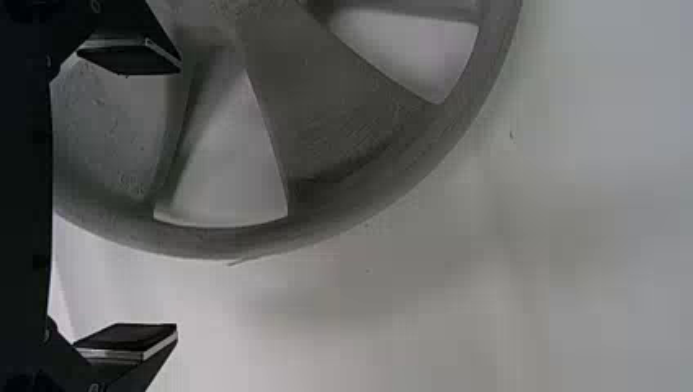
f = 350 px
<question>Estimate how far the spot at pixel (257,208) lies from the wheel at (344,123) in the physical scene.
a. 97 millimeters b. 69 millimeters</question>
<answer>b</answer>
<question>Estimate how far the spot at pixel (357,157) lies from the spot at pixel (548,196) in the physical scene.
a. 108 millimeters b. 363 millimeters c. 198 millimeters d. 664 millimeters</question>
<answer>a</answer>
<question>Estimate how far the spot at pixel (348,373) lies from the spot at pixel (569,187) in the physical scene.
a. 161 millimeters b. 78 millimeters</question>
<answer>a</answer>
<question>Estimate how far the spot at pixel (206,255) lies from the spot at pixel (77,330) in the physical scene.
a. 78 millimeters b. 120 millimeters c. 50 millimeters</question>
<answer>b</answer>
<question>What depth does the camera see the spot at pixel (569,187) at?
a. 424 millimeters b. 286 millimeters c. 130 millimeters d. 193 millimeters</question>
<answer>d</answer>
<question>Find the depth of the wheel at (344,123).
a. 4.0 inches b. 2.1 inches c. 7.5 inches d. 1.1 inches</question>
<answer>c</answer>
